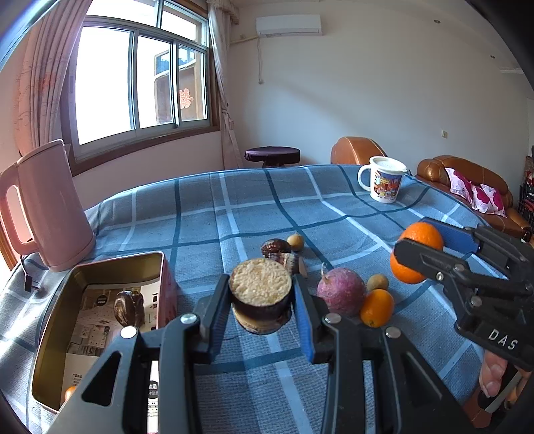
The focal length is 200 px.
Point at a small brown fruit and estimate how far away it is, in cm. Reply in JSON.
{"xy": [271, 246], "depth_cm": 25.3}
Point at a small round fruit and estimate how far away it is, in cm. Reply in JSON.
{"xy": [379, 305], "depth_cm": 16.1}
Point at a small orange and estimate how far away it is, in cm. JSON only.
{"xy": [421, 232], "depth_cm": 10.7}
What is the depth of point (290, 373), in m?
0.138
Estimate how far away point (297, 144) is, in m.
2.400
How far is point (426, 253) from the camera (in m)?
0.091
